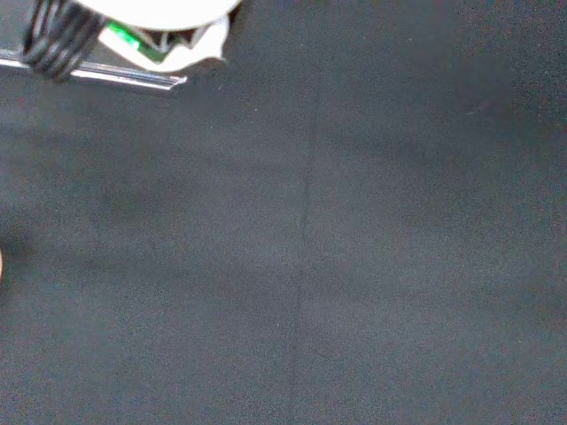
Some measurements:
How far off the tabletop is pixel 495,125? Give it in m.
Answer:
~0.000 metres
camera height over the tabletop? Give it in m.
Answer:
~0.281 metres
